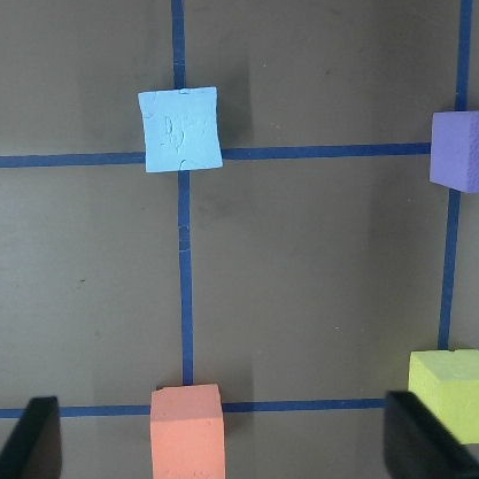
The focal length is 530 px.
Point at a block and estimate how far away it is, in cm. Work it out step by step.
Pixel: (188, 440)
Edges: (150, 436), (222, 432)
Size in pixels = √((222 - 150)² + (436 - 432)²) = 72 px
Physical size ≈ 6.0 cm
Depth = focal length × physical size / size in pixels = 530 × 6.0 / 72 = 44.2 cm
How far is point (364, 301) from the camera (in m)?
0.485
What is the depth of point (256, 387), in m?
0.502
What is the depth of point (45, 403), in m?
0.140
